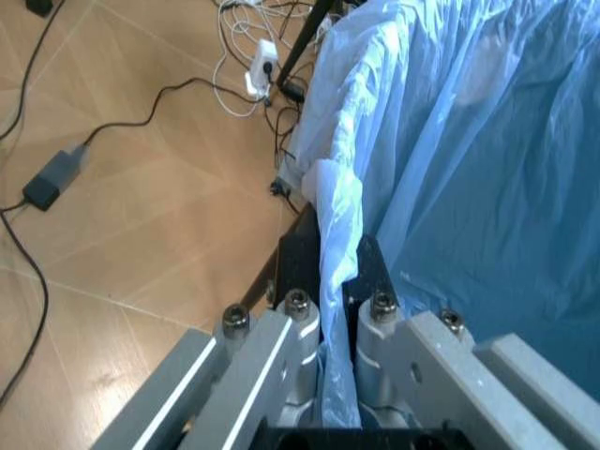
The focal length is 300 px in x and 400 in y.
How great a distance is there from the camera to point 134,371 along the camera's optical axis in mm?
714

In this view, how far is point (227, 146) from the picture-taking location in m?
1.097

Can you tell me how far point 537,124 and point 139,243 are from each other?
0.878 m

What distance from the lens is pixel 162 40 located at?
1.153 metres

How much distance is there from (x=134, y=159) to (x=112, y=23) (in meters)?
0.454

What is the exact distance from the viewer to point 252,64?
123.0cm

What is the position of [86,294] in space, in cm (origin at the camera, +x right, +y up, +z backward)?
(-51.6, -12.5, -72.9)

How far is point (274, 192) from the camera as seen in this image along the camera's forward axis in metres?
1.115

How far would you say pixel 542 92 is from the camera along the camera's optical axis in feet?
0.561

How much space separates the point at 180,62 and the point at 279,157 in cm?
46.2

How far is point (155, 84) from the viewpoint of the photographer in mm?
1057

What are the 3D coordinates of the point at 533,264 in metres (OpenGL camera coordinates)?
(0.152, -0.019, -0.195)

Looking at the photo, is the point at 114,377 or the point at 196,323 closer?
the point at 114,377

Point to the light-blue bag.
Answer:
(468, 170)

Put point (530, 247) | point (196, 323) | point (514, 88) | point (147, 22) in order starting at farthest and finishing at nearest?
point (147, 22), point (196, 323), point (530, 247), point (514, 88)

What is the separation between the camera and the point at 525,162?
187mm

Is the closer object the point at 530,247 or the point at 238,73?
the point at 530,247

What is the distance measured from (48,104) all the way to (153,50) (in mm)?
384
